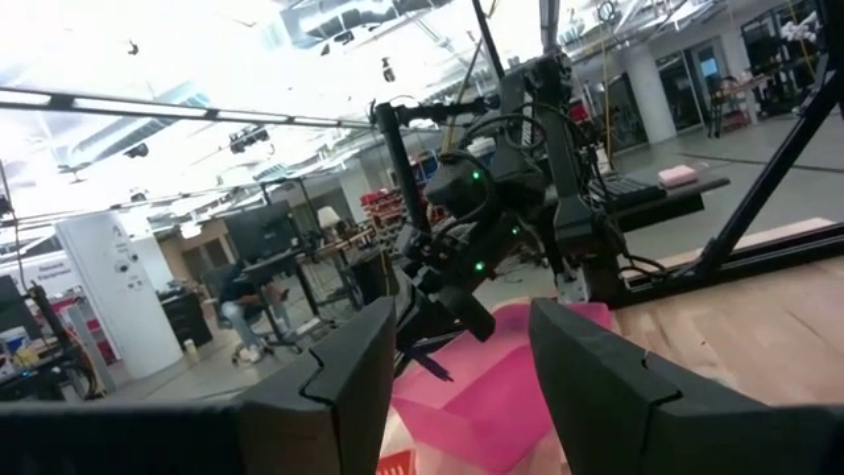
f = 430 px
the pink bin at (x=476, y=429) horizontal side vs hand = right
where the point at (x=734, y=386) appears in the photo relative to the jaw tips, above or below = below
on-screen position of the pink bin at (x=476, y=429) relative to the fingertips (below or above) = below
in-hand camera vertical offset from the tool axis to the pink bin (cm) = down by 26.2
